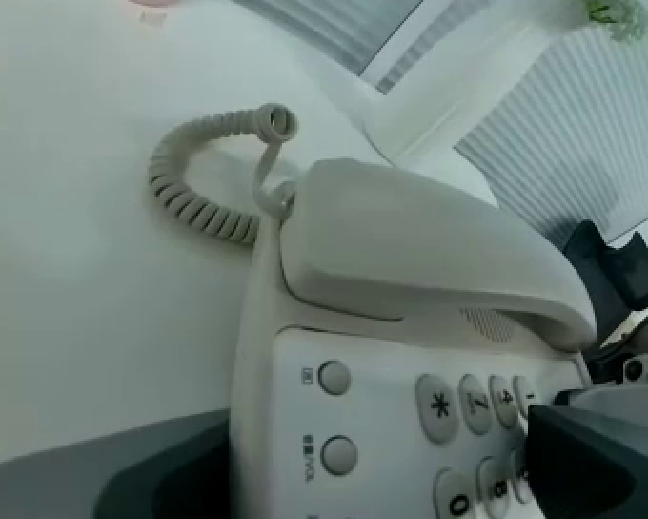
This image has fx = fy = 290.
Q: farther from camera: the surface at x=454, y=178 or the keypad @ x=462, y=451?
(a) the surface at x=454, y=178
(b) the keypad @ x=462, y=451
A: a
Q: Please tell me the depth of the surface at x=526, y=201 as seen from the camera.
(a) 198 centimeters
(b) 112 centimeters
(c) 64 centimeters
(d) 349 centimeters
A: c
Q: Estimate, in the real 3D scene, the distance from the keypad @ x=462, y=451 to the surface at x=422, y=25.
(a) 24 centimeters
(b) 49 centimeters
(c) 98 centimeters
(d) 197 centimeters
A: b
